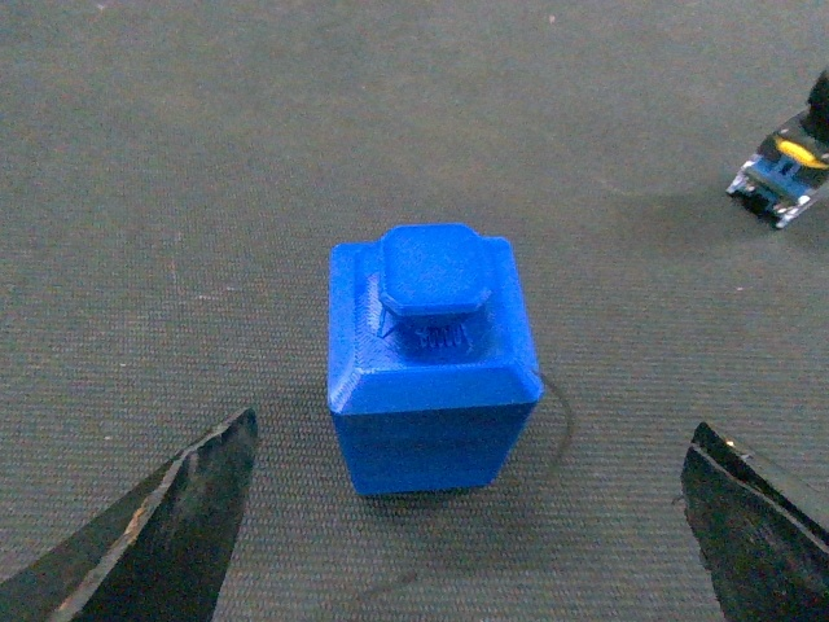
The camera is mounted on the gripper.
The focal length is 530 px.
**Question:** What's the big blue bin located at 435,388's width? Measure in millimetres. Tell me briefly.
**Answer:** That'd be about 46 mm.

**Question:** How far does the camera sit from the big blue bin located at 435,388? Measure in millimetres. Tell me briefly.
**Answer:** It's 113 mm away.

